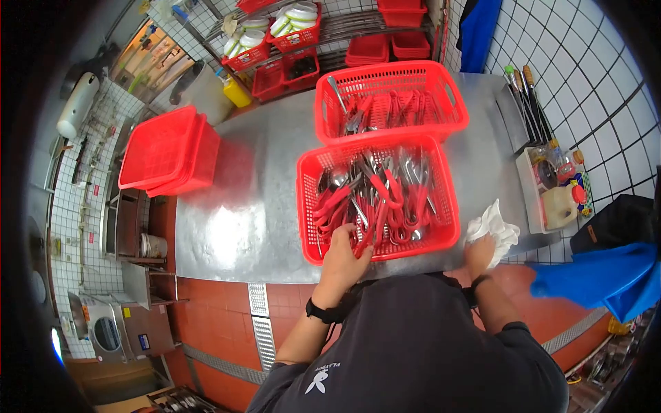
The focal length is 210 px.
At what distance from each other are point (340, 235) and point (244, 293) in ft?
5.40

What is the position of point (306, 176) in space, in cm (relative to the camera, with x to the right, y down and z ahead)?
(-13.2, -11.3, 63.8)

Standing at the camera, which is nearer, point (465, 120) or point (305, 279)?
point (465, 120)

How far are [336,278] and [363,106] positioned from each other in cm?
59.5

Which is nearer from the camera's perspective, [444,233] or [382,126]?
[444,233]

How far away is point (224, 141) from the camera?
855 mm

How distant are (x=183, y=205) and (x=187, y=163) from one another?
13.86 inches

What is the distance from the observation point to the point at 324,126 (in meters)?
0.62

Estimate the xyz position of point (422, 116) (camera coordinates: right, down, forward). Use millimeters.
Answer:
(273, -361, 698)

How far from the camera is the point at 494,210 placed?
59.7cm

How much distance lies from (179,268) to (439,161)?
4.151 feet

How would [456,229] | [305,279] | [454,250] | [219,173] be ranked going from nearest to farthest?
[456,229] < [454,250] < [305,279] < [219,173]

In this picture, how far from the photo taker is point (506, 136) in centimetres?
64.0

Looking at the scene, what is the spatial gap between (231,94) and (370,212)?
6.765ft

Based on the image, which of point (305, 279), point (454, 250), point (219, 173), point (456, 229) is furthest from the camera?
point (219, 173)

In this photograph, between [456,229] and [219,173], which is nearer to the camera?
[456,229]

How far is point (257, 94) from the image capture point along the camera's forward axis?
1.82 meters

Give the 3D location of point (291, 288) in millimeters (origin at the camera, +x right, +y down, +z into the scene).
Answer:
(-426, 561, 1464)

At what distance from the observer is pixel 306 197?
0.62 meters

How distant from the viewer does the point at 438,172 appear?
0.56 meters

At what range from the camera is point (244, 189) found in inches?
31.50

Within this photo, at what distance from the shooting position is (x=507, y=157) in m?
0.64

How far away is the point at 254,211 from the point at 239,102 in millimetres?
1833
